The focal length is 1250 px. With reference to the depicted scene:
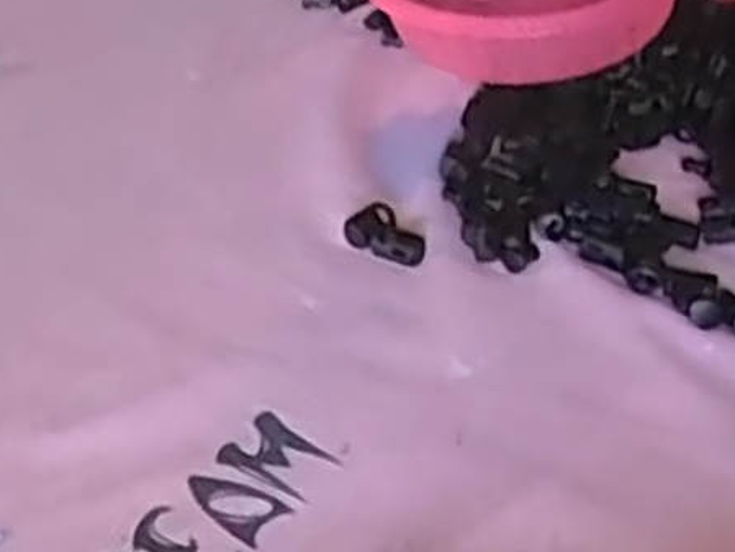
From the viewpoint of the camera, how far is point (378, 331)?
448 mm

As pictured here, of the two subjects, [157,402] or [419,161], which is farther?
[419,161]

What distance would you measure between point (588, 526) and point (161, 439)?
0.133m

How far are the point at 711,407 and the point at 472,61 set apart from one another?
0.783 feet

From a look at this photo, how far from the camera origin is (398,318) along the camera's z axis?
0.453m

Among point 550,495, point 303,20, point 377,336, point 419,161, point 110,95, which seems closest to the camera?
point 550,495

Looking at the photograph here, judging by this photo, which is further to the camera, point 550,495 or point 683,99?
point 683,99

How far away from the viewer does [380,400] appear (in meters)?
0.417

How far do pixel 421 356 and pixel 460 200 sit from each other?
0.100 meters

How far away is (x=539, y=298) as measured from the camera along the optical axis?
0.462 m

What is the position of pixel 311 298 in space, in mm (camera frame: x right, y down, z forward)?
(-20, 8, 460)

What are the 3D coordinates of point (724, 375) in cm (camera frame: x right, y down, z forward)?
(12.0, 3.4, 41.8)

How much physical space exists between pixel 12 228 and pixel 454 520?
233 millimetres

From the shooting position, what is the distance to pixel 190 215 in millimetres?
504

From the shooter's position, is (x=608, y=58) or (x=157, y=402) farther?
(x=608, y=58)

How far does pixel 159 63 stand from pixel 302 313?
0.751ft

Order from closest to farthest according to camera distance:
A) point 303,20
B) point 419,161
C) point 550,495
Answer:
point 550,495 < point 419,161 < point 303,20

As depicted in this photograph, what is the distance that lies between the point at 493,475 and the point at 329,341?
0.085 metres

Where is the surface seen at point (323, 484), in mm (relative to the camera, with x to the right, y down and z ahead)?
(-12, 61, 388)

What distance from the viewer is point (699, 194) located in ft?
1.724

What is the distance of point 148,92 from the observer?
1.971 ft

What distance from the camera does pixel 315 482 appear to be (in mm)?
388

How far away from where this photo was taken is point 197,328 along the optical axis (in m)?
0.445
